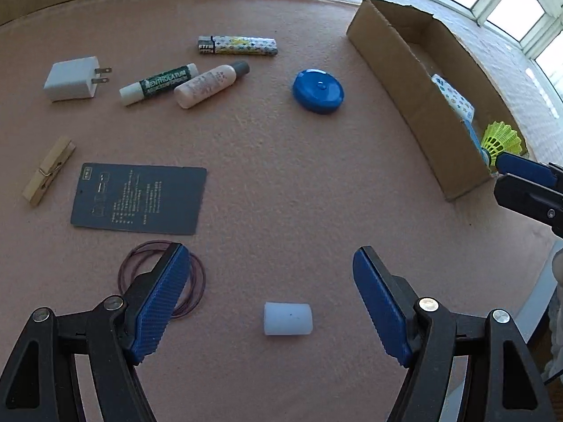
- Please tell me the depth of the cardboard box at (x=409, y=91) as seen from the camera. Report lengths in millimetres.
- 259 mm.
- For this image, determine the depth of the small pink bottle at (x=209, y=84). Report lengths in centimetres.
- 21.3 cm.
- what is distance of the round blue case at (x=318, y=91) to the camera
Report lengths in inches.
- 9.6 in.
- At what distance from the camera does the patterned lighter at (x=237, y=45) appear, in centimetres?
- 25.3 cm.
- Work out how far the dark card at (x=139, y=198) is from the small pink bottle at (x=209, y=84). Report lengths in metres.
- 0.106 m.
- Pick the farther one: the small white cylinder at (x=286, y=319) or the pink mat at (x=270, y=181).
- The pink mat.
